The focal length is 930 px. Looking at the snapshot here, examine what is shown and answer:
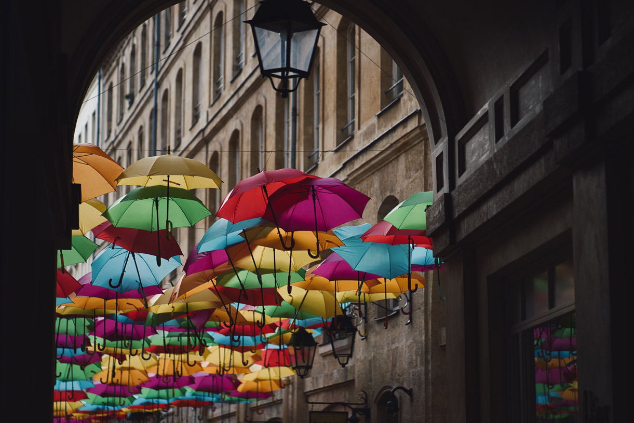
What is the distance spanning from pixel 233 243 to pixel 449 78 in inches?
159

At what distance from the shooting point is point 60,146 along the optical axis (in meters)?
6.46

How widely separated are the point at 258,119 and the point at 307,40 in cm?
2176

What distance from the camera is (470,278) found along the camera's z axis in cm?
858

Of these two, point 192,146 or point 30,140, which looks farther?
point 192,146

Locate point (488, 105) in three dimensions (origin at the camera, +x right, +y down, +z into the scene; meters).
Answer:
(1.49, -0.92, 8.06)

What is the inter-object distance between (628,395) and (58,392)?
24.7 meters

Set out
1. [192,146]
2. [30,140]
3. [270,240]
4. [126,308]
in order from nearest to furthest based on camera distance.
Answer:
1. [30,140]
2. [270,240]
3. [126,308]
4. [192,146]

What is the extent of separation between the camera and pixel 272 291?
1419cm

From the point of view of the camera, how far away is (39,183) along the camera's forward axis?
5613mm

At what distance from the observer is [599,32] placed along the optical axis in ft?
19.7

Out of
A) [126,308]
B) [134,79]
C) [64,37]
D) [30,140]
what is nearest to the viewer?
[30,140]

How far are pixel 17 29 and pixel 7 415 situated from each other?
67.0 inches

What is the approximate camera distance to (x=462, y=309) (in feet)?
27.9

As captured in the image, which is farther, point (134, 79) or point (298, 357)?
point (134, 79)

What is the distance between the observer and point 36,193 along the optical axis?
5268 millimetres

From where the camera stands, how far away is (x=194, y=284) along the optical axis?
43.1 feet

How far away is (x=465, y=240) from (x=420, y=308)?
7.92 meters

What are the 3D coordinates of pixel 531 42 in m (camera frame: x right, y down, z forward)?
(1.69, -1.34, 7.32)

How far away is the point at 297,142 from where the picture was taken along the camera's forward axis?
24114 millimetres

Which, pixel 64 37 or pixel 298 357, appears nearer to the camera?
pixel 64 37

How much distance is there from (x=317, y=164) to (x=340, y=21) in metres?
3.68

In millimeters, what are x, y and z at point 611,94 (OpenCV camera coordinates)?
(1752, -695, 5512)
